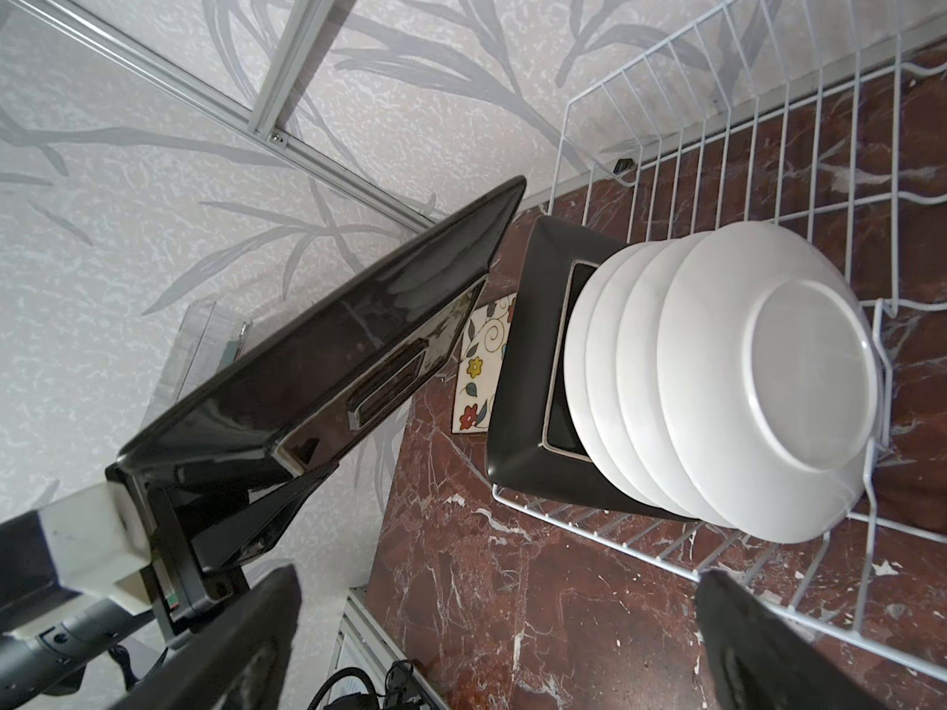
Laterally, the round white plate @ <768, 371> lies away from the gripper tips by 16.6 centimeters to the right.
The approach depth from the fingertips to the round white plate @ <768, 371> is about 14.3 centimeters.
